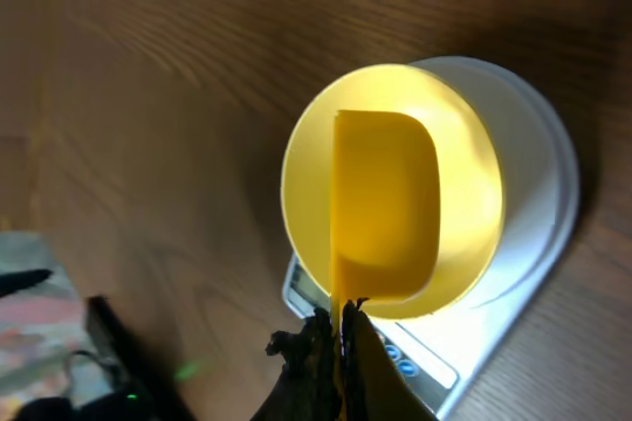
Is the pixel column number of the white scale at pixel (440,345) lower than that of the image's centre column?
No.
Suppose a robot drags the white scale at pixel (440,345) a little to the left. Relative to the image, is that toward the centre or away from the centre?
Toward the centre.
